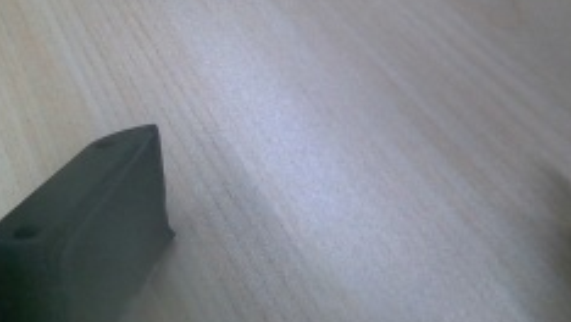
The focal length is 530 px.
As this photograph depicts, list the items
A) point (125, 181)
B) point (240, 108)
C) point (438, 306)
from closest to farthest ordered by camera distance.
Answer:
point (125, 181) → point (438, 306) → point (240, 108)

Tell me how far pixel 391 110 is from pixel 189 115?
0.146 ft

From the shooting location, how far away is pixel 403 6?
0.416 ft

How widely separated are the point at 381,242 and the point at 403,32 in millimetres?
51

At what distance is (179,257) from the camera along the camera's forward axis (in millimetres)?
106

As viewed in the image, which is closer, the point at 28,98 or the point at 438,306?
the point at 438,306

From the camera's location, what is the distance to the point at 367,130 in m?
0.11

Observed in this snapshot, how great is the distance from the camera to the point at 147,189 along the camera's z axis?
0.279 ft

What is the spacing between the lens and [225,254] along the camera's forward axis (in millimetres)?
105

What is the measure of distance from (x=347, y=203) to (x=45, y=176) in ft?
0.21

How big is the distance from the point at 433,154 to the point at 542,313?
0.04 meters

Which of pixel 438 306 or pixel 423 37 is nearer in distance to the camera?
pixel 438 306

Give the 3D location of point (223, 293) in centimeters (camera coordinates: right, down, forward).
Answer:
(-1.1, 2.5, 10.2)

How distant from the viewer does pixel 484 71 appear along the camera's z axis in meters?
0.12

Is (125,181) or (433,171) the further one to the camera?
(433,171)

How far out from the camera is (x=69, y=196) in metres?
0.07

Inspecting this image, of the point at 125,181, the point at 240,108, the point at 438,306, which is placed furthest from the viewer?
the point at 240,108

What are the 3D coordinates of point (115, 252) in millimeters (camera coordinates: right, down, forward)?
(-23, 12, 75)

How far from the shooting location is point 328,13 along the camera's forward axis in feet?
0.42

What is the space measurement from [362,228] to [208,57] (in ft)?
0.18

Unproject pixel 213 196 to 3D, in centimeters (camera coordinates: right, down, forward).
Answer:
(-1.4, 0.7, 11.0)

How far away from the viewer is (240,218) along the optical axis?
10.8 cm

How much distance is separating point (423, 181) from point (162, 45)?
0.07 m
